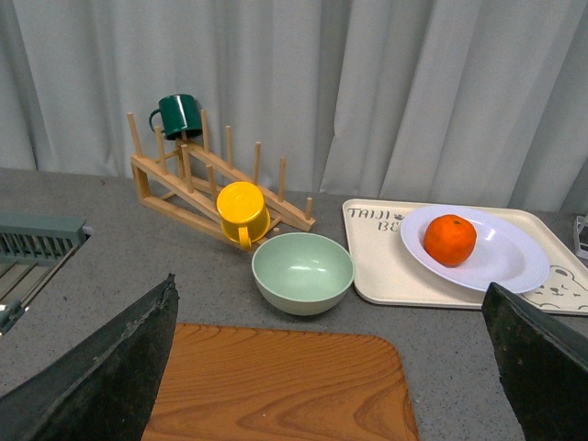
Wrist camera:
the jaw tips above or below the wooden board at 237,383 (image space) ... Above.
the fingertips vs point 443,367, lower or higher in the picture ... Higher.
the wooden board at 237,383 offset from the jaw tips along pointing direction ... 17 cm.
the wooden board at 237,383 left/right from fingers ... Left by 7 cm.
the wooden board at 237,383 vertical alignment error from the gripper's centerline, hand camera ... Down by 27 cm.
